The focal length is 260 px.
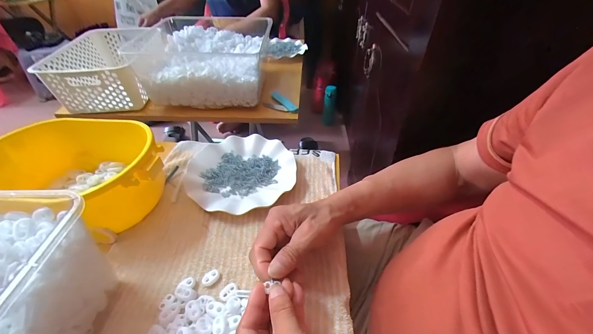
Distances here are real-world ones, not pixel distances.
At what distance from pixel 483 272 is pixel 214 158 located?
0.415 metres

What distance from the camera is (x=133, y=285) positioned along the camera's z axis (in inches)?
12.69

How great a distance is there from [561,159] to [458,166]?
17.9 centimetres

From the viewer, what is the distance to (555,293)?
6.76 inches

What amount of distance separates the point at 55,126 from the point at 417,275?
55.0 centimetres

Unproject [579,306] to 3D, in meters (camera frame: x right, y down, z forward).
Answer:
(0.175, 0.086, 0.159)

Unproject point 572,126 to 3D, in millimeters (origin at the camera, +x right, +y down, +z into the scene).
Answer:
(214, -31, 200)

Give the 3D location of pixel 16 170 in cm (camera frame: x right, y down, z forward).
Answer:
(-45.7, 0.6, 42.1)

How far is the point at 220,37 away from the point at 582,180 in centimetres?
78.5

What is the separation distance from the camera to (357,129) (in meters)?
1.187

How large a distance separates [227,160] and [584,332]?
1.487 ft

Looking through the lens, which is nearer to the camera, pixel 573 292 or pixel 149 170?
pixel 573 292

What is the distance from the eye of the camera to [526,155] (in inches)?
9.00

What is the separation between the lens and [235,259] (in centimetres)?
34.4

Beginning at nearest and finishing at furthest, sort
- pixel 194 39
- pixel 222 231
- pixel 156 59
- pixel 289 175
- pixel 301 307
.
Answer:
pixel 301 307 < pixel 222 231 < pixel 289 175 < pixel 194 39 < pixel 156 59

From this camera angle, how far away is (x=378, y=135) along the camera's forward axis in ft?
3.850

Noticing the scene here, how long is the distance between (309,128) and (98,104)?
1.058 meters

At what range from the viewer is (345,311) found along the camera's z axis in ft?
0.972

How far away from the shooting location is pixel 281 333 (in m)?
0.213

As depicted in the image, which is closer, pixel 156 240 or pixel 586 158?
pixel 586 158

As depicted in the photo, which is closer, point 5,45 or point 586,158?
point 586,158

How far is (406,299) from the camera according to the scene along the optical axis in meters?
0.258

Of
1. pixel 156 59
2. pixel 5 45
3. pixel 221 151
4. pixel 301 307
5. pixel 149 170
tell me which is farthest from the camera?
pixel 5 45
